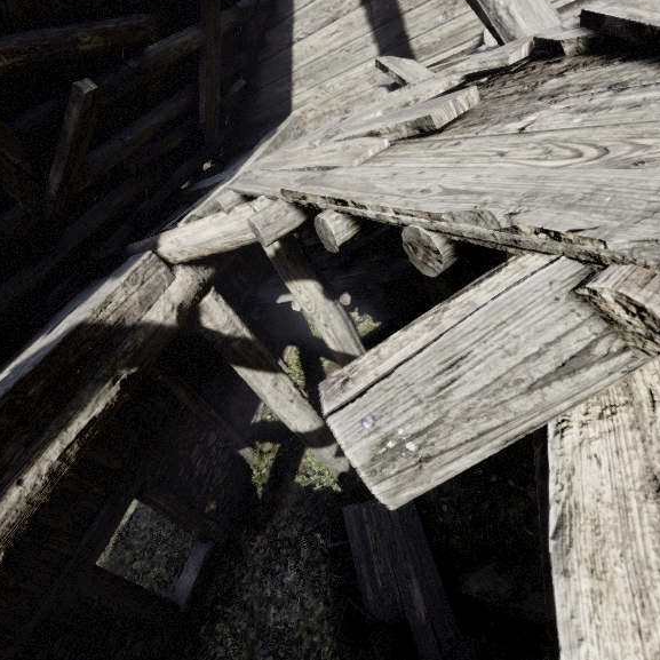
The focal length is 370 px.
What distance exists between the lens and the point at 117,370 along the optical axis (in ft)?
11.9

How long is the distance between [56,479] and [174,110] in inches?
183

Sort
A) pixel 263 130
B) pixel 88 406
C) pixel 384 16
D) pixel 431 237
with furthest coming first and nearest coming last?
pixel 263 130, pixel 384 16, pixel 88 406, pixel 431 237

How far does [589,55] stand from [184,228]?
3.81 m

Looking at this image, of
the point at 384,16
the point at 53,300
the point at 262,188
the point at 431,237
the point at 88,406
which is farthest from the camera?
the point at 384,16

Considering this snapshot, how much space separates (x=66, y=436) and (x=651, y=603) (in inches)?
149

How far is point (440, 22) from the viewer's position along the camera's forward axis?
5657 mm

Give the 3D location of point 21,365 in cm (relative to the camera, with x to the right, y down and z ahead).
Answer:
(-261, 30, 321)

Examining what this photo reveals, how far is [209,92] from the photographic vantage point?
17.7 feet

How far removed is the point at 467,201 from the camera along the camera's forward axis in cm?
127

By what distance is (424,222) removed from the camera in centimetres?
137

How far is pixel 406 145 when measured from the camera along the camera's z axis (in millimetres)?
2299

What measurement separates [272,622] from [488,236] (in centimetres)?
867

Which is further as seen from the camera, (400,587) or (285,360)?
(285,360)

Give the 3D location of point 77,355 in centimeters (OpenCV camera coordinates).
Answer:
(-225, 23, 336)

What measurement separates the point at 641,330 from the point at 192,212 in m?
4.92

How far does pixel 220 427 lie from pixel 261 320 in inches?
117

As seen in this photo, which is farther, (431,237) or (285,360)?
(285,360)

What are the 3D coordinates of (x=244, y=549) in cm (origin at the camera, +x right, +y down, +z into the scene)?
(-194, 502, 844)

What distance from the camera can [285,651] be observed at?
6.60 meters

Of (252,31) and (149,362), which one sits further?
(252,31)

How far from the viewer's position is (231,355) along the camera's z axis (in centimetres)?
526

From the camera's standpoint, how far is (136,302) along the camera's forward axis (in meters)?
3.94
